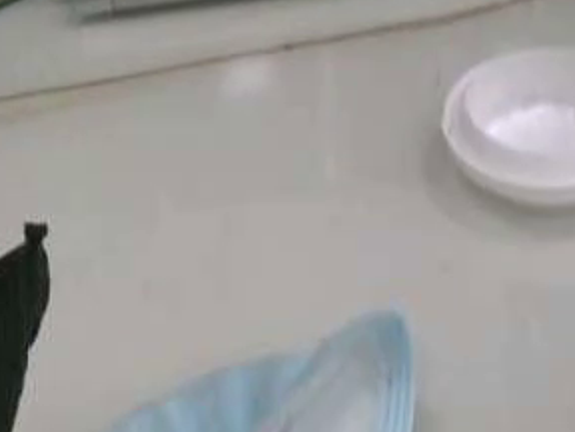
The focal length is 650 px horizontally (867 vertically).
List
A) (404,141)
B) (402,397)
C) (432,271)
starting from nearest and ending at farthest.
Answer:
(402,397), (432,271), (404,141)

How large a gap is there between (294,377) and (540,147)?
15.7 centimetres

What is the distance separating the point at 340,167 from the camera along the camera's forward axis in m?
0.33

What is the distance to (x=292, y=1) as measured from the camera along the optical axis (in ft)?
1.51

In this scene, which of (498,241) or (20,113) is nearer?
(498,241)

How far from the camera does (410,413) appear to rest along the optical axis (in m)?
0.21

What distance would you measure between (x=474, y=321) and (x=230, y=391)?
0.10 metres

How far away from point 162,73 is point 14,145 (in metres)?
0.10

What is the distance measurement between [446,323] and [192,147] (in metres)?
0.17

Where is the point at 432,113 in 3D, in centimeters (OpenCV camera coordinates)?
(7.6, -4.0, 34.8)

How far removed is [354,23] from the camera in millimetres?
427

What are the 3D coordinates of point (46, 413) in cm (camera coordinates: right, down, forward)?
(-9.4, 5.8, 24.8)

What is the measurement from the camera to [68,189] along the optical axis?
13.68 inches

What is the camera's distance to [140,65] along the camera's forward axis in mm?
432

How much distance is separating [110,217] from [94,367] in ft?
0.27

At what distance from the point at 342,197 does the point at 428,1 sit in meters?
0.17

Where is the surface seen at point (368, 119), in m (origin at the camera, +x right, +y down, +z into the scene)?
(0.043, -0.039, 0.352)

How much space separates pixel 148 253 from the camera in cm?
30.3

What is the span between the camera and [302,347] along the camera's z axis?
0.834 ft

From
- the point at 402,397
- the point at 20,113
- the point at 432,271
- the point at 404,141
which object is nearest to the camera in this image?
the point at 402,397

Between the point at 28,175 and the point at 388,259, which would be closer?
the point at 388,259

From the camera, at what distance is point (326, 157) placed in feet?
1.10

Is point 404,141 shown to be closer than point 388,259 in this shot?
No
